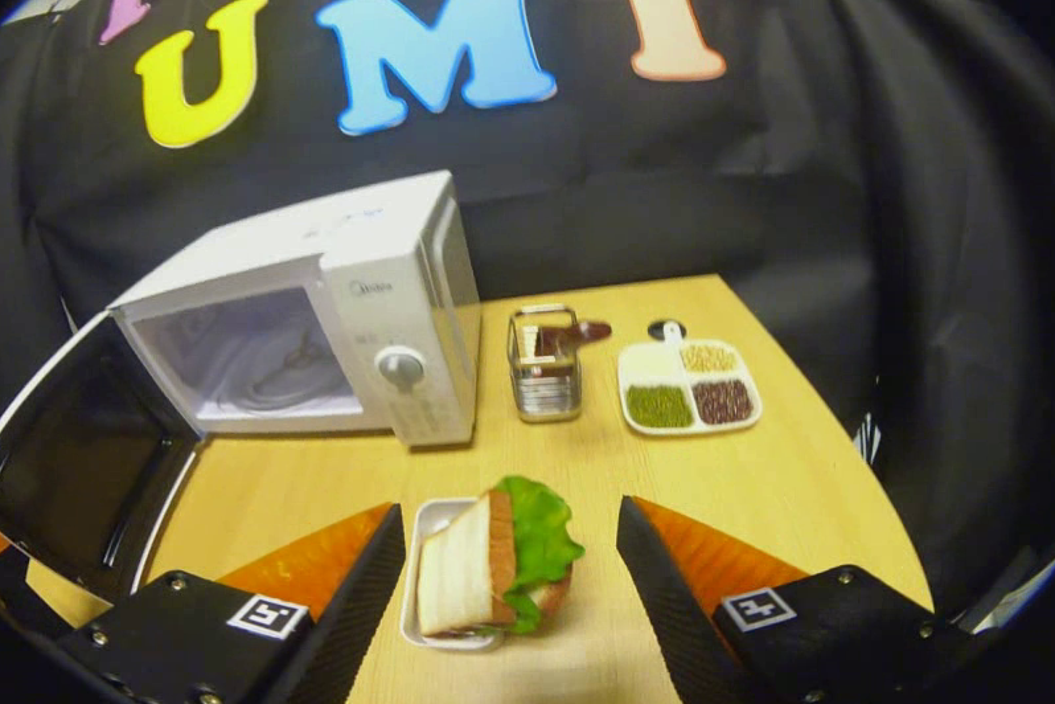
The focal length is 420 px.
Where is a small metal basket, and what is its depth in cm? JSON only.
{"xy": [545, 373], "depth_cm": 41.8}
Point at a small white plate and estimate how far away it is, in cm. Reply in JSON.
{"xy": [439, 510], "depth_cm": 33.6}
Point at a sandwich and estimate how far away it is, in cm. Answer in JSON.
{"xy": [497, 559], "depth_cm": 21.8}
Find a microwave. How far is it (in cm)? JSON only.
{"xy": [180, 360], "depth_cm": 42.0}
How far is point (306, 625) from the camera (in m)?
0.061
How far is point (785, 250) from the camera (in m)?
0.646
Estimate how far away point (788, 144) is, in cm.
54.3
